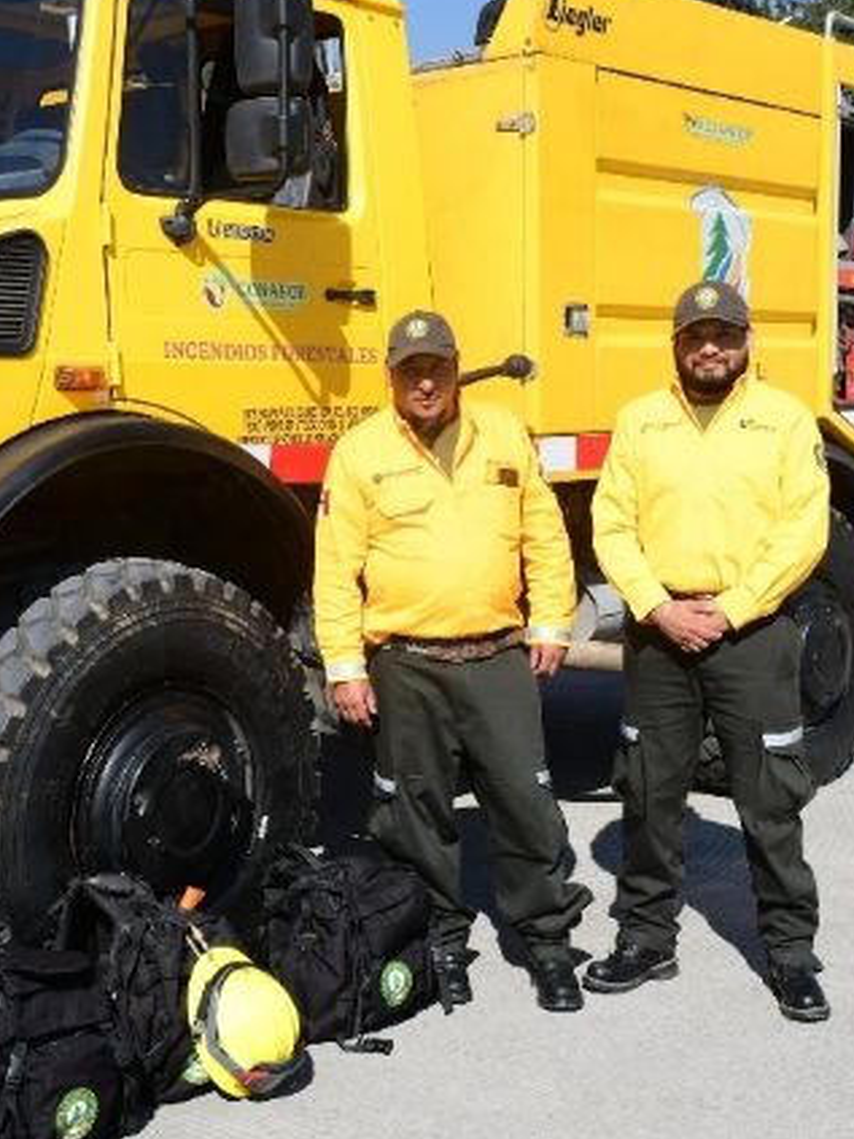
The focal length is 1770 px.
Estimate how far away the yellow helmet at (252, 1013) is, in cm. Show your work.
Edge pixels: (231, 945), (232, 1099)
Physical size ≈ 33.6 cm
Apparent size = √((232 − 231)² + (1099 − 945)²) = 154 px
Depth = focal length × physical size / apparent size = 1770 × 33.6 / 154 = 386.2 cm
